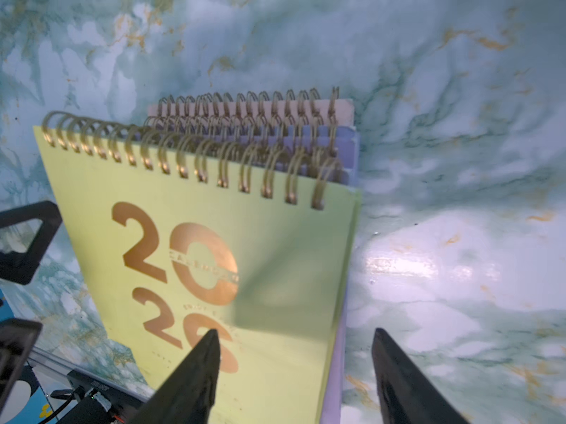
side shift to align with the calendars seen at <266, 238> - Left: 8 mm.
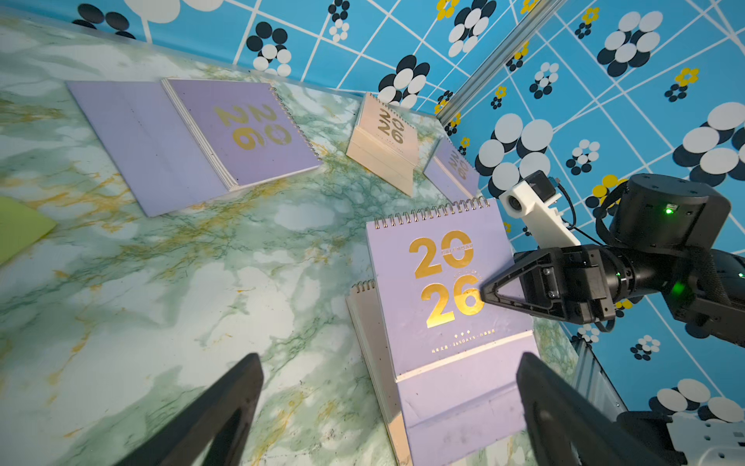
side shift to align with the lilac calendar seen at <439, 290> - Right: 54 mm.
